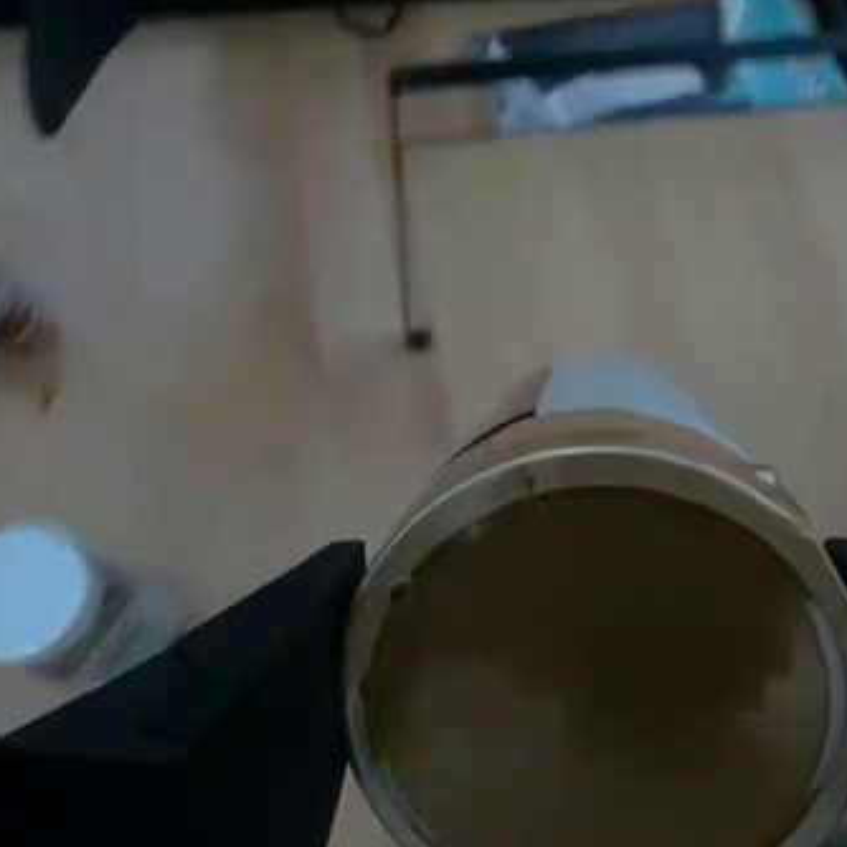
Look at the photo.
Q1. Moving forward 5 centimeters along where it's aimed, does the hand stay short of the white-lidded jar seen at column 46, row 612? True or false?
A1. True

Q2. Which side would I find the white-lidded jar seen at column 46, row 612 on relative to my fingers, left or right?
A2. Left

